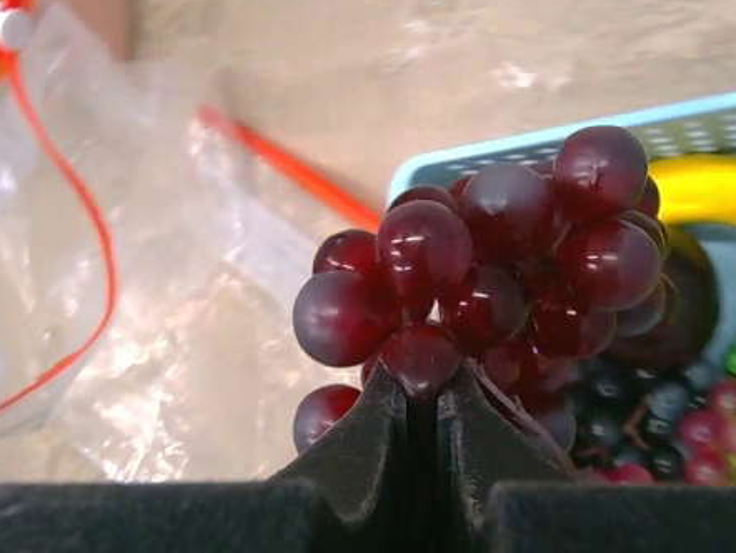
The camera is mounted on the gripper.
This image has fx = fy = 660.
Prompt: I'm trying to figure out how much farther back the spot at column 333, row 102 is than the spot at column 550, row 315. Any idea?
A: 27.3cm B: 52.2cm C: 7.4cm D: 14.3cm
Response: A

Prompt: I'm trying to figure out how much farther back the spot at column 70, row 372 is than the spot at column 731, row 277. Any idea?
A: 14.3cm B: 29.7cm C: 61.7cm
Response: B

Prompt: I'm trying to figure out how much farther back the spot at column 220, row 70 is than the spot at column 725, row 443. Any idea?
A: 21.7cm B: 12.0cm
Response: A

Prompt: How far does the camera sit from the spot at column 322, row 229?
A: 91.9cm B: 43.5cm
Response: B

Prompt: Next, the distance between the spot at column 550, row 315 and the spot at column 220, row 70.
A: 39.1cm B: 22.6cm C: 67.8cm D: 13.0cm
Response: A

